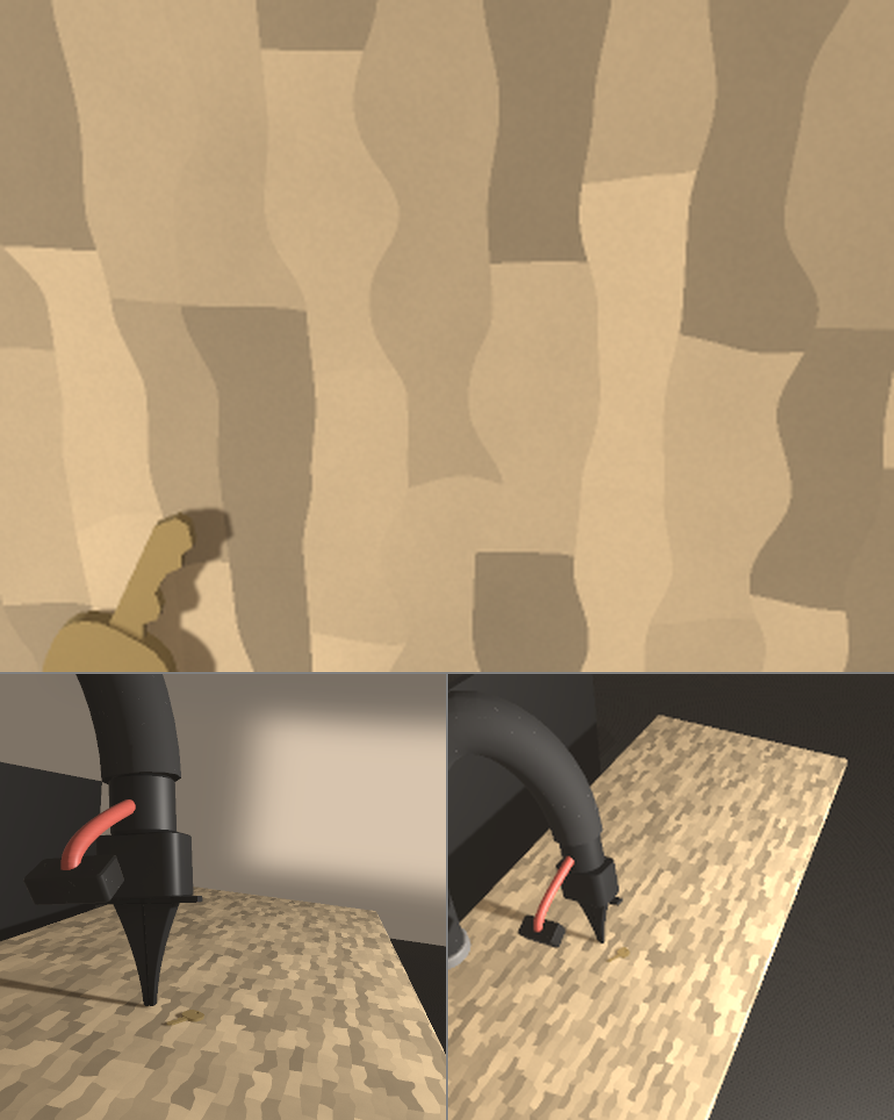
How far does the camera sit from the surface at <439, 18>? approximately 11.9 centimetres
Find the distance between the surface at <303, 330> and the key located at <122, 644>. approximately 5.9 centimetres
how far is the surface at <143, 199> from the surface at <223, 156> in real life approximately 1.2 centimetres
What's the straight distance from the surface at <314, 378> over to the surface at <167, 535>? approximately 3.3 centimetres
